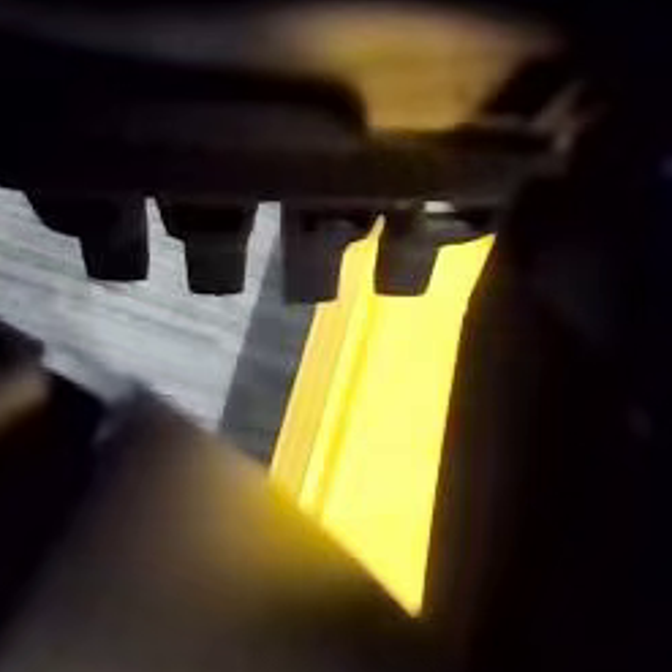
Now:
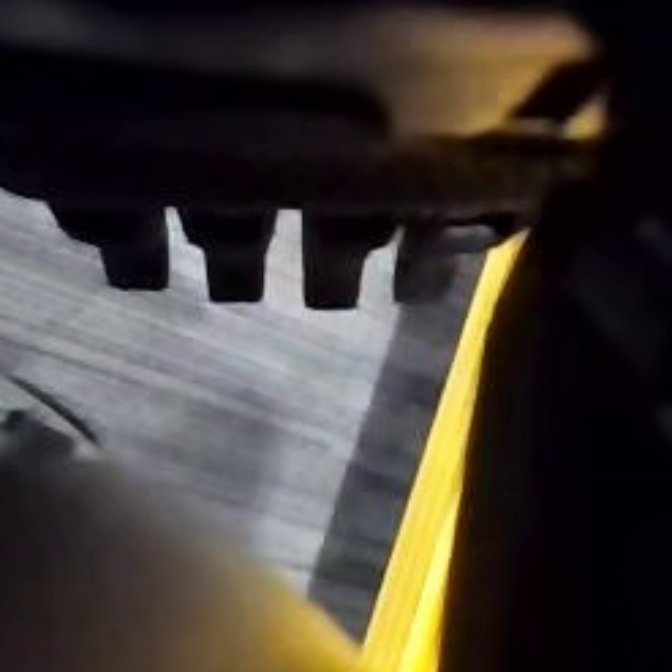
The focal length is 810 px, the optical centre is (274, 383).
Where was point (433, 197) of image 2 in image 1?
on the gripper
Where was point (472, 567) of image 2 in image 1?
on the gripper
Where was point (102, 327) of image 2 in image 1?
out of view
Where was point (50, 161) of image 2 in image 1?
on the gripper
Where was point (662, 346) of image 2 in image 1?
on the gripper
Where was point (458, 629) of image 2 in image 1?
on the gripper
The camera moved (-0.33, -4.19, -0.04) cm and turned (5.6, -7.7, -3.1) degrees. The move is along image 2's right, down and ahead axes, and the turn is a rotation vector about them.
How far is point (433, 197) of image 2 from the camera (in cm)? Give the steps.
Same point in image 1: it moves with the camera, so can't triangulate
Depth by eye ≈ 6.2 cm
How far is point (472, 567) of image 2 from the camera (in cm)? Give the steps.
Same point in image 1: it moves with the camera, so can't triangulate
Depth by eye ≈ 6.1 cm
